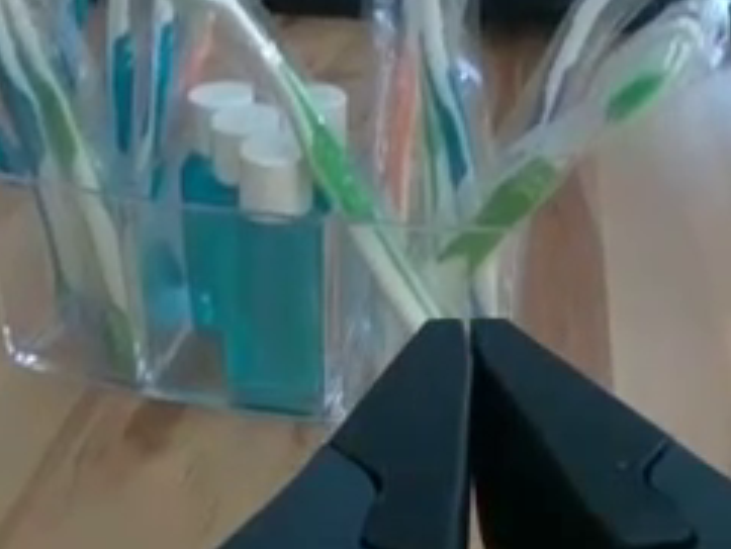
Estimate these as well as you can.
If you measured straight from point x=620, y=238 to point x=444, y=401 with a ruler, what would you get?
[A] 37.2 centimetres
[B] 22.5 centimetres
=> A
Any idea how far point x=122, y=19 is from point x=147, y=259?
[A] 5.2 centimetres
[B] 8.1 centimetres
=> B
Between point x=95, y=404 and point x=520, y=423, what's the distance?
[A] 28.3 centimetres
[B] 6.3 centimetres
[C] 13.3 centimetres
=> A
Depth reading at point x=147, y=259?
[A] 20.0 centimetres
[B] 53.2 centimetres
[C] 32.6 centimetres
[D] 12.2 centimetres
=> C
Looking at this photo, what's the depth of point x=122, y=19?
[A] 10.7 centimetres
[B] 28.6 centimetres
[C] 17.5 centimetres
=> B
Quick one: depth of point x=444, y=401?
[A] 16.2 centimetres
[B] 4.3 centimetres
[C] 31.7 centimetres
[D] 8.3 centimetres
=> D
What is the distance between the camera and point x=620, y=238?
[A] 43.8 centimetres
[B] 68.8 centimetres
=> A
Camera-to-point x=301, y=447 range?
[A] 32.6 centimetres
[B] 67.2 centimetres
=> A
